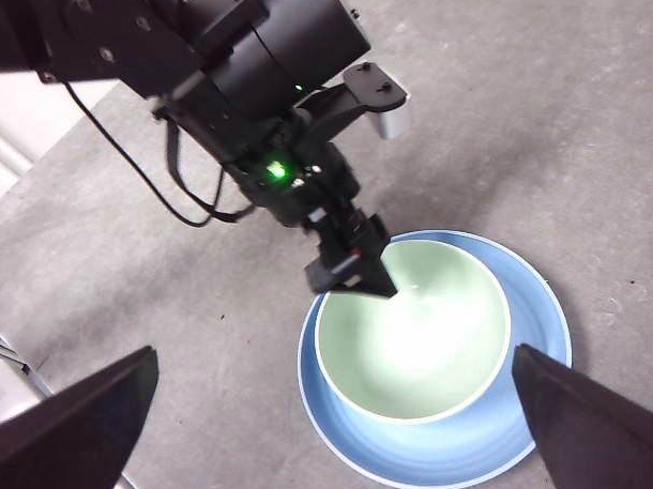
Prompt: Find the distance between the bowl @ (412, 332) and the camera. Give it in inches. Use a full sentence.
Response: Relative to the camera, the bowl @ (412, 332) sits at a depth of 15in.

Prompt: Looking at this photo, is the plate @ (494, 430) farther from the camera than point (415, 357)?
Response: No.

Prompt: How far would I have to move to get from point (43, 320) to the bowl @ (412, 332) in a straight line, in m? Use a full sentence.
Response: The actual distance between point (43, 320) and the bowl @ (412, 332) is close to 0.42m.

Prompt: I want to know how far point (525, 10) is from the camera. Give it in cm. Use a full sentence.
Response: From the lens, point (525, 10) is about 55cm away.

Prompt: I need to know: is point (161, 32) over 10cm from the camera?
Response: Yes.

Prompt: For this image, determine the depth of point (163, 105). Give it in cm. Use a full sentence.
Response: The camera sees point (163, 105) at a depth of 23cm.

